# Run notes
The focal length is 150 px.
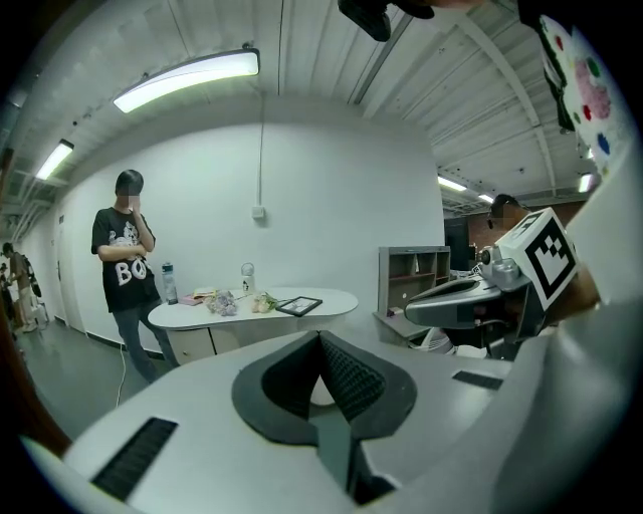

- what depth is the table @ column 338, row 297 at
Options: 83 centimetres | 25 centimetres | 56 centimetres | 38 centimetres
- 83 centimetres
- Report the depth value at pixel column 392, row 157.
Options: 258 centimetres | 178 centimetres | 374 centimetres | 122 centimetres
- 122 centimetres
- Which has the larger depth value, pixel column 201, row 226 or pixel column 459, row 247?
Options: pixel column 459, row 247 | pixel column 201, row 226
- pixel column 459, row 247
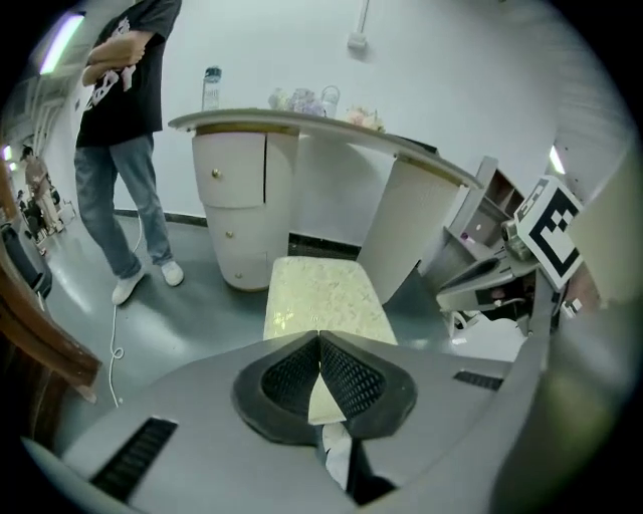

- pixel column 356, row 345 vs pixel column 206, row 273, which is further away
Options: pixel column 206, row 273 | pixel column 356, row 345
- pixel column 206, row 273
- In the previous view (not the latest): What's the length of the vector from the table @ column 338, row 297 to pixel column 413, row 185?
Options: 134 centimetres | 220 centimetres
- 134 centimetres
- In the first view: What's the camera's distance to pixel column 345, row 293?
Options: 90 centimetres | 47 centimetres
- 90 centimetres
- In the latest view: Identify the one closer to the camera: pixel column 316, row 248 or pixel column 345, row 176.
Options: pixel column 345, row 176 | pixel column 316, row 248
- pixel column 345, row 176
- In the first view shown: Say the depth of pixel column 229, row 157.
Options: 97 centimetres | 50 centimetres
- 97 centimetres
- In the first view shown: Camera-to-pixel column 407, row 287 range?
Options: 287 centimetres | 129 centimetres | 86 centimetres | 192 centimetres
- 129 centimetres
